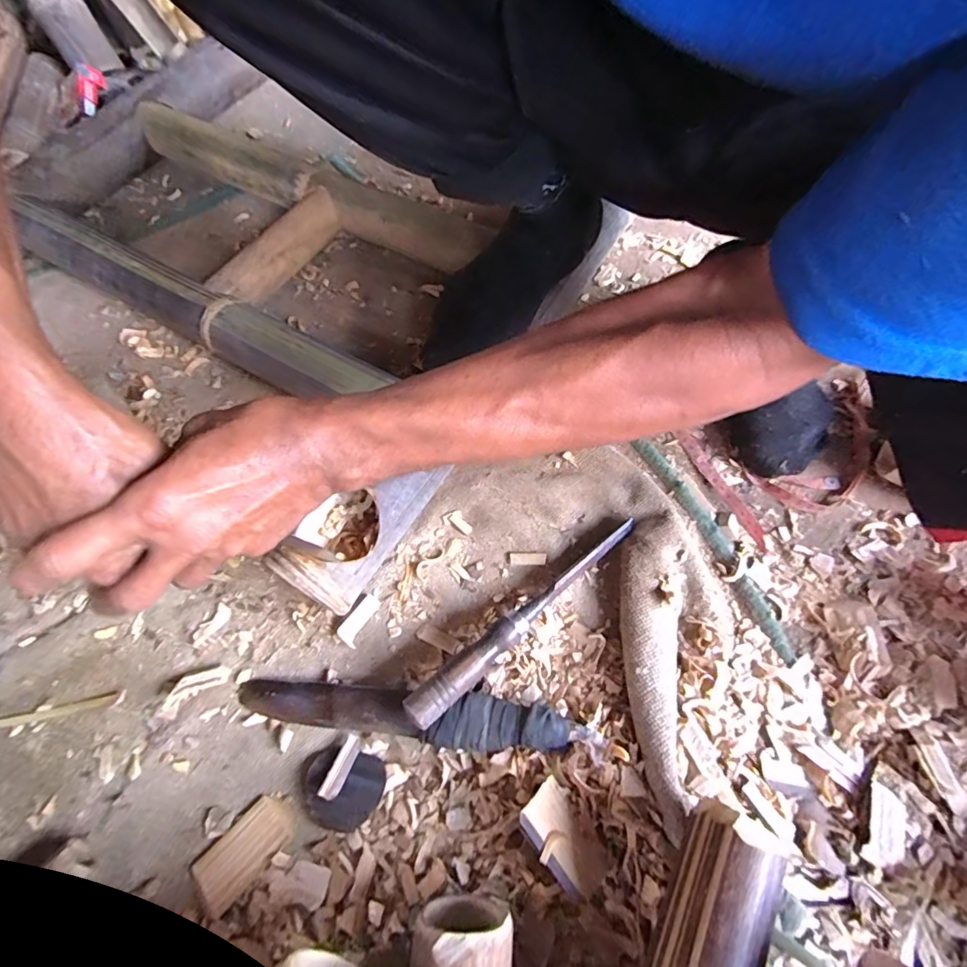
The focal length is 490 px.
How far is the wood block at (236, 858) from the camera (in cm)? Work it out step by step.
Edge pixels: (198, 899), (289, 807)
Real span ≈ 9.2 cm
Span in the image = √((289 - 198)² + (899 - 807)²) = 129 px
Distance from the camera = focal length × real span / span in the image = 490 × 9.2 / 129 = 34.9 cm
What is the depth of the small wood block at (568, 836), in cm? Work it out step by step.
Edge pixels: (533, 795), (596, 890)
Real span ≈ 7.4 cm
Span in the image = √((596 - 533)² + (890 - 795)²) = 114 px
Distance from the camera = focal length × real span / span in the image = 490 × 7.4 / 114 = 31.8 cm
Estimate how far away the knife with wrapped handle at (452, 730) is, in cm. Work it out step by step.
Edge pixels: (241, 685), (603, 742)
Real span ≈ 27.6 cm
Span in the image = √((603 - 241)² + (742 - 685)²) = 366 px
Distance from the camera = focal length × real span / span in the image = 490 × 27.6 / 366 = 37.0 cm
